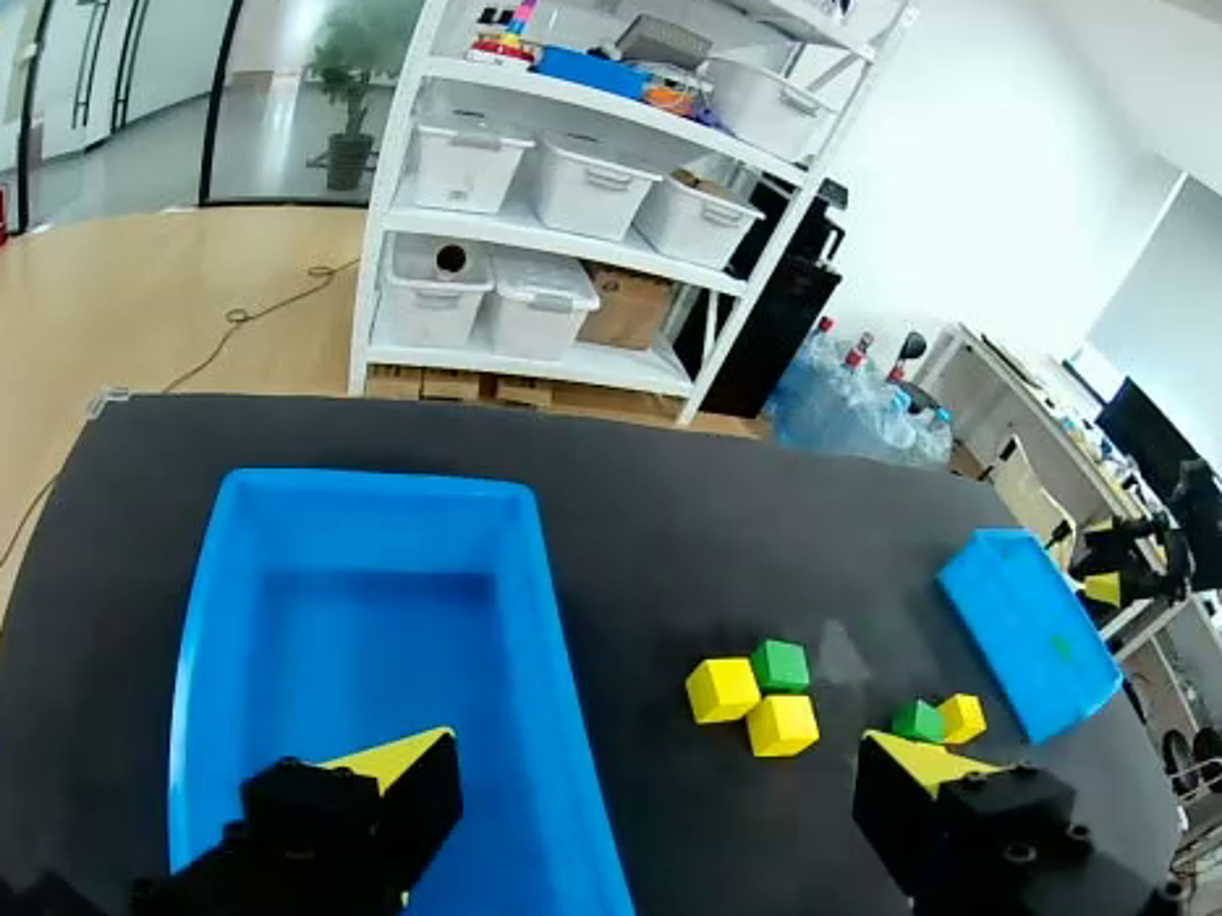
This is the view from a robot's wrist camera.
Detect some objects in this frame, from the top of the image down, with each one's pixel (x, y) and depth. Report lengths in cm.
white metal shelf: [548, 87], 93.5 cm
clear plastic storage bin: [467, 160], 102.5 cm
clear plastic storage bin: [584, 187], 116.3 cm
clear plastic storage bin: [689, 218], 130.7 cm
white metal shelf: [514, 223], 116.7 cm
clear plastic storage bin: [540, 304], 136.7 cm
clear plastic storage bin: [425, 307], 126.8 cm
cardboard box: [631, 312], 163.8 cm
plastic water bottle: [820, 349], 194.2 cm
white metal shelf: [655, 370], 174.9 cm
green cube: [778, 666], 34.0 cm
small blue tray: [1055, 668], 41.2 cm
yellow cube: [718, 689], 31.2 cm
yellow cube: [964, 715], 37.8 cm
green cube: [919, 721], 35.2 cm
yellow cube: [778, 726], 30.9 cm

